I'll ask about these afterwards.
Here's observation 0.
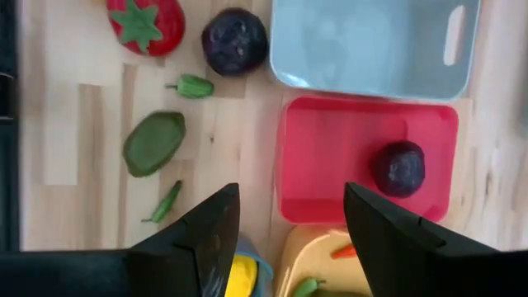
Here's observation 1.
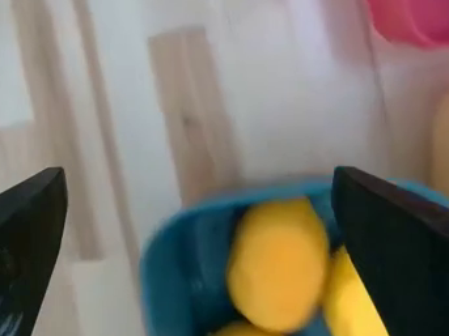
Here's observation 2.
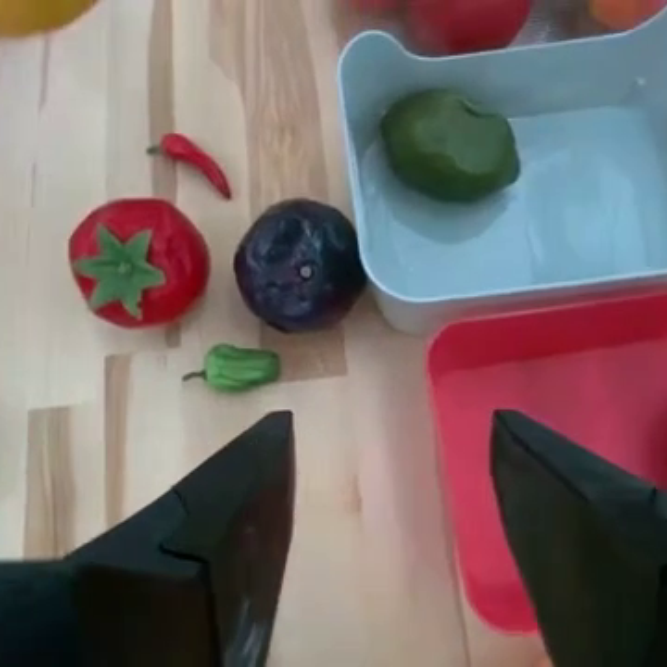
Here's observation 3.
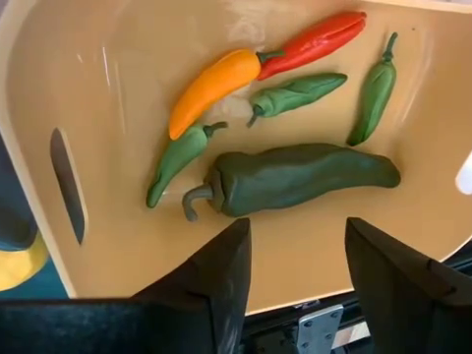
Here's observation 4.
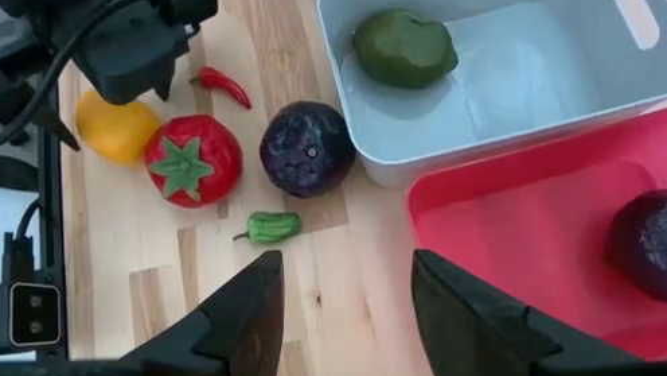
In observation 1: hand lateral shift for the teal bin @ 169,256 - 0.7 cm left.
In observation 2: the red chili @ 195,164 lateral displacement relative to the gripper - 9.5 cm left.
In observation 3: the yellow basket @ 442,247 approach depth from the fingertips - 7.1 cm.
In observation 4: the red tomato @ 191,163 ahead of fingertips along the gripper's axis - 18.7 cm.
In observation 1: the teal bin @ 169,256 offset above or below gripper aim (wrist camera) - 9.9 cm down.
